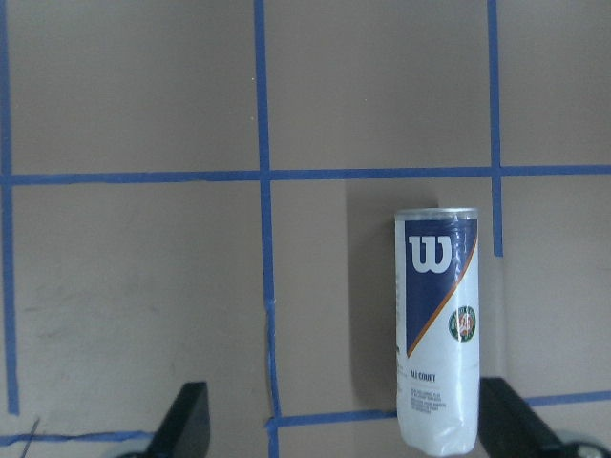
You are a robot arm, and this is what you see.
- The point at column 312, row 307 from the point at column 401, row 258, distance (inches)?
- about 4.1 inches
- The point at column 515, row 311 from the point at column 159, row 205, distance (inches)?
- about 14.8 inches
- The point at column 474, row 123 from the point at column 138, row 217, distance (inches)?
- about 13.6 inches
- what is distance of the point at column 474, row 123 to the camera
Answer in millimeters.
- about 453 millimeters
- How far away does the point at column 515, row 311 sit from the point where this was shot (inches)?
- about 18.2 inches
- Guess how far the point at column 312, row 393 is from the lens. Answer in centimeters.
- about 44.2 centimeters
